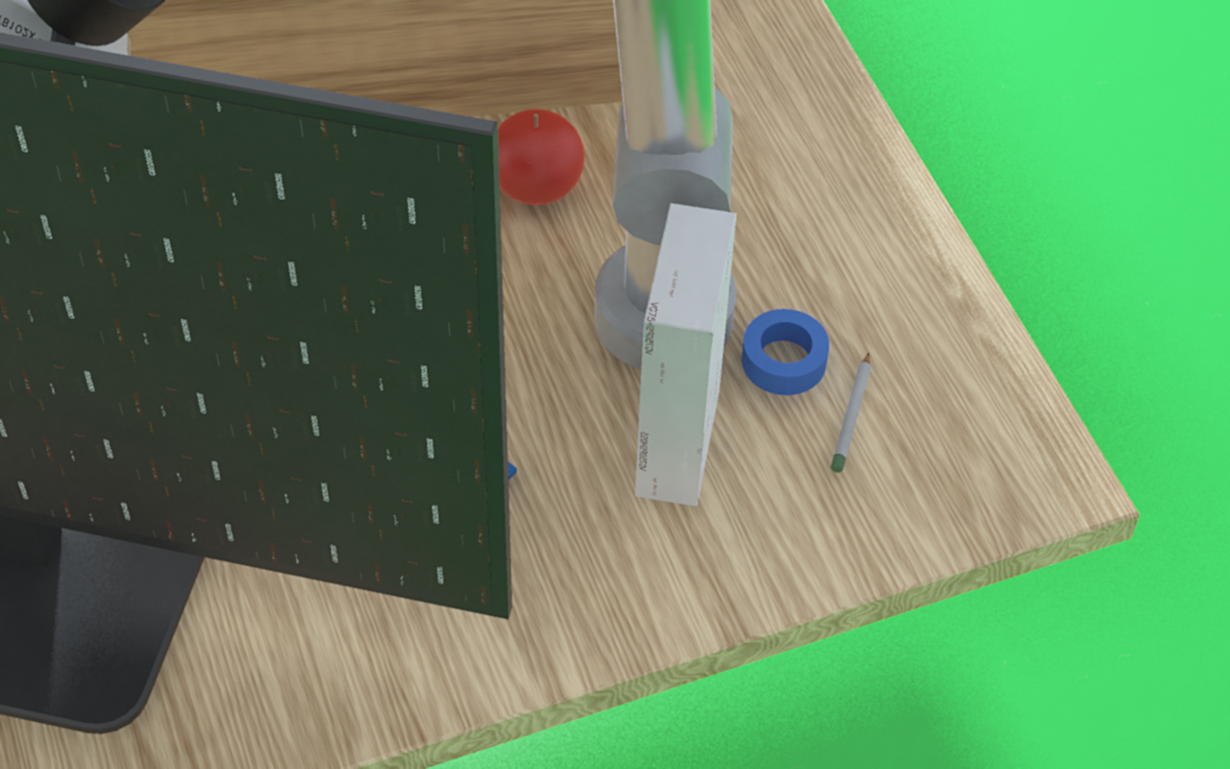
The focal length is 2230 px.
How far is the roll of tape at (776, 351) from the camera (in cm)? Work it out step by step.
True size ≈ 5.2 cm
Edges: (742, 351), (827, 351)
Size in the image = 827 - 742 = 85 px
Depth = focal length · true size / size in the image = 2230 · 5.2 / 85 = 136.4 cm
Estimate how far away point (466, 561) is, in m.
1.143
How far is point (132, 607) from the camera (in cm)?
125.6
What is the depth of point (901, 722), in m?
2.047
